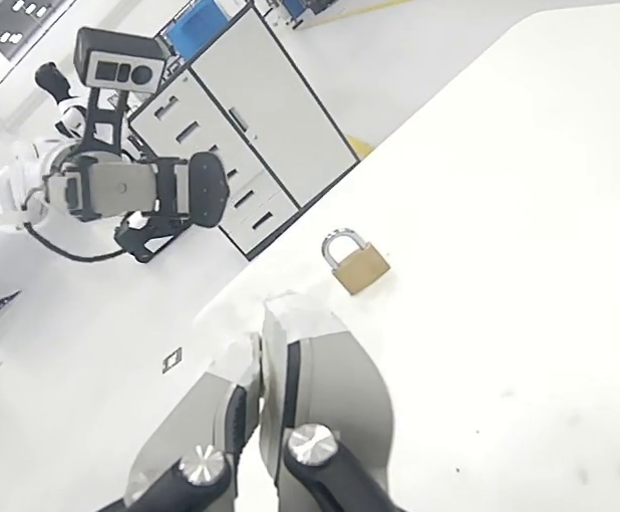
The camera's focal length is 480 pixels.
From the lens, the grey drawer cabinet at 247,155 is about 2.376 meters away.
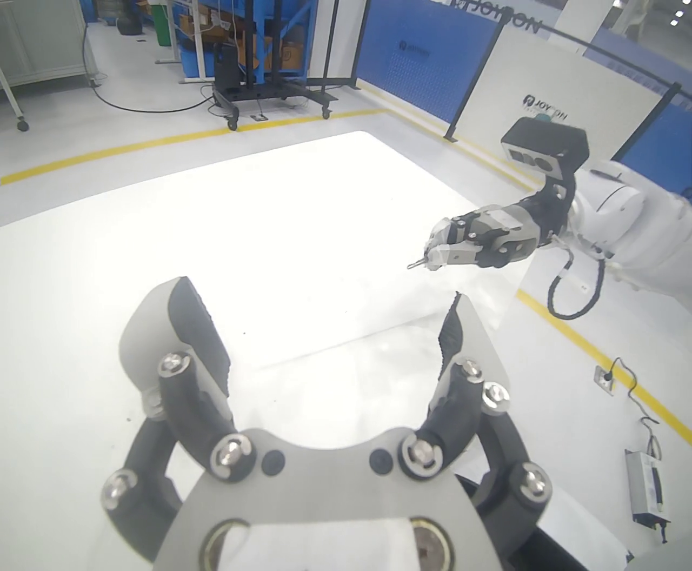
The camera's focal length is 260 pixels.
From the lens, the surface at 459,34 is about 2.273 meters away.
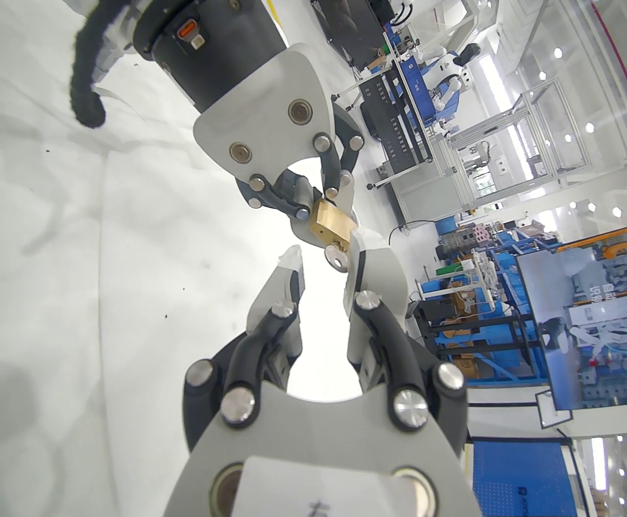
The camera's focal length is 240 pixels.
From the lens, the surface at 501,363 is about 2.236 meters away.
